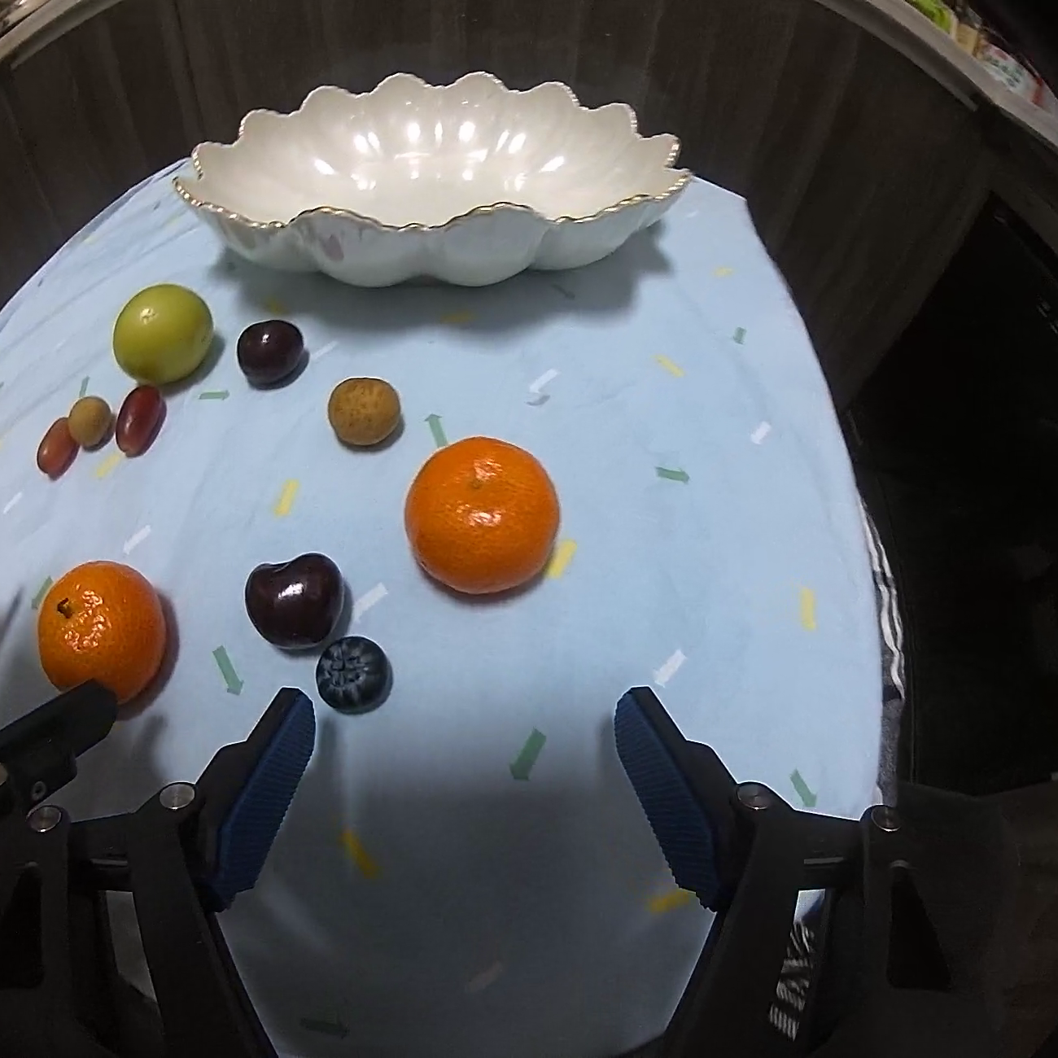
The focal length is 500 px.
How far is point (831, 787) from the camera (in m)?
0.126
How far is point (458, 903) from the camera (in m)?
0.117
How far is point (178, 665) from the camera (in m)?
0.144
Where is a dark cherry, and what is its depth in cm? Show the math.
Pixel: (295, 599)
Endpoints: (288, 561), (305, 650)
Apparent span = √((305 - 288)² + (650 - 561)²) = 91 px
True span ≈ 2.6 cm
Depth = focal length × true span / apparent span = 500 × 2.6 / 91 = 14.3 cm
